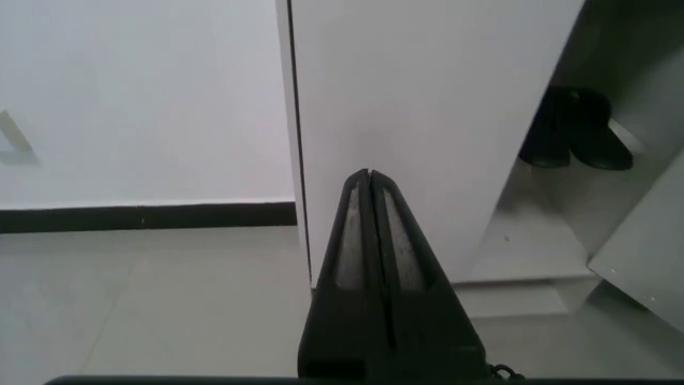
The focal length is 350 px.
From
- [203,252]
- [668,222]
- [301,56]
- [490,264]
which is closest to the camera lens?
[301,56]

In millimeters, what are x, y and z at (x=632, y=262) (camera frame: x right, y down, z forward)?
(447, 108, 532)

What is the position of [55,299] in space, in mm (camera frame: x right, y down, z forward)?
(-582, 217, 697)

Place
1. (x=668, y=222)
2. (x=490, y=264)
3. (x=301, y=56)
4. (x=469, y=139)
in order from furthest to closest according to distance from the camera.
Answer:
(x=490, y=264), (x=668, y=222), (x=469, y=139), (x=301, y=56)

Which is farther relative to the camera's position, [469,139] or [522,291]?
[522,291]

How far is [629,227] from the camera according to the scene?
0.518 meters

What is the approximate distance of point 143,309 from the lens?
68.2 centimetres

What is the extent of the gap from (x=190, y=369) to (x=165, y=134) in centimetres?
43.2

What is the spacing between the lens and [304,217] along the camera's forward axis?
430 millimetres

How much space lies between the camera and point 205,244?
31.33 inches

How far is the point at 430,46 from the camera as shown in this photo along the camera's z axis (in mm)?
309

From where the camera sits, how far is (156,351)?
2.047 feet

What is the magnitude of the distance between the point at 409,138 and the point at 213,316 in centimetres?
53.1

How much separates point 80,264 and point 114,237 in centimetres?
8.6

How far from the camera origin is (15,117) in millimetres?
635

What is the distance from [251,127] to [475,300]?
553 millimetres

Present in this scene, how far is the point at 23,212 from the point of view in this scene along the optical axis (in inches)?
30.41

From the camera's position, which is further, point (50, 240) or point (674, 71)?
point (50, 240)

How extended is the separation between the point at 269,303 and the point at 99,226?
45.5 cm

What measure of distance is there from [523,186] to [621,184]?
0.200m

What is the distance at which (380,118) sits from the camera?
35.1 centimetres

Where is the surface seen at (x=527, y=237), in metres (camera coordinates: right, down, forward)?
(0.345, 0.083, 0.648)

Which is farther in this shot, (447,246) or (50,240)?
(50,240)
